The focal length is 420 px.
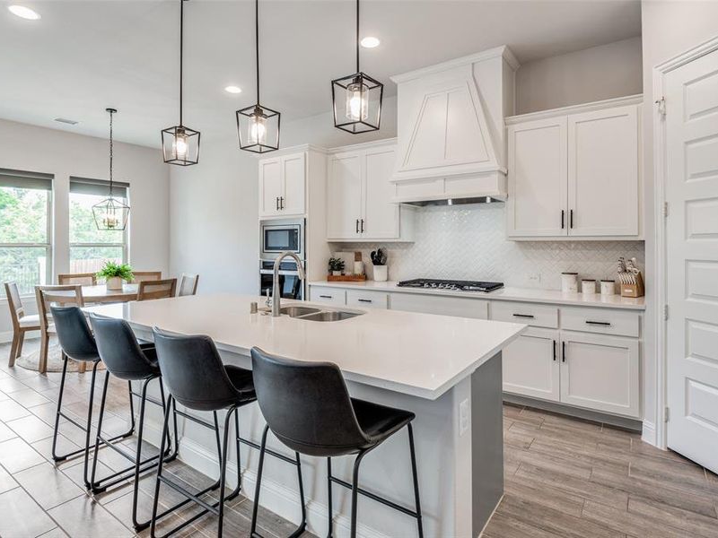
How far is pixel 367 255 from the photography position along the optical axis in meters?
4.89

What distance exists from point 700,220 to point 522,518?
6.40ft

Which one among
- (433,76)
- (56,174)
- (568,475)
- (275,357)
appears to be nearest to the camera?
(275,357)

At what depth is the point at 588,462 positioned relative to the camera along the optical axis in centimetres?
252

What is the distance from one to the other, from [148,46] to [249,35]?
90 cm

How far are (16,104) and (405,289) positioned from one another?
4995 millimetres

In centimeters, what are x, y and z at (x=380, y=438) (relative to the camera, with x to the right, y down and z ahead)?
(7, 55, 138)

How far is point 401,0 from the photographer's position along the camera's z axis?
2.84 meters

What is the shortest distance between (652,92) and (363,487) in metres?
2.94

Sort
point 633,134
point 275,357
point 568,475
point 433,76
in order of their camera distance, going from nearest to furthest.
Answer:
point 275,357 < point 568,475 < point 633,134 < point 433,76

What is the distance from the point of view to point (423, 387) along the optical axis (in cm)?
122

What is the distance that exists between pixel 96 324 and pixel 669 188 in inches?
132

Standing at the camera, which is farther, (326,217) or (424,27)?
(326,217)

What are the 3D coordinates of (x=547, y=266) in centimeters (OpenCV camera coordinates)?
(167, -2, 370)

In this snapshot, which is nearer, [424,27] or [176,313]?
[176,313]

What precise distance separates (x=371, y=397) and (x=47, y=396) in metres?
3.43

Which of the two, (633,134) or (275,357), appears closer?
(275,357)

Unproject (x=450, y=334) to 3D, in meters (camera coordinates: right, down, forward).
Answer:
(0.42, 0.30, 1.94)

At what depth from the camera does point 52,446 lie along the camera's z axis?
9.14 ft

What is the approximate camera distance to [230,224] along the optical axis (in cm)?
626

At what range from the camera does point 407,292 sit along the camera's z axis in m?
3.84

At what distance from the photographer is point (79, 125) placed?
19.1 feet

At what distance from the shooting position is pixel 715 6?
91.5 inches
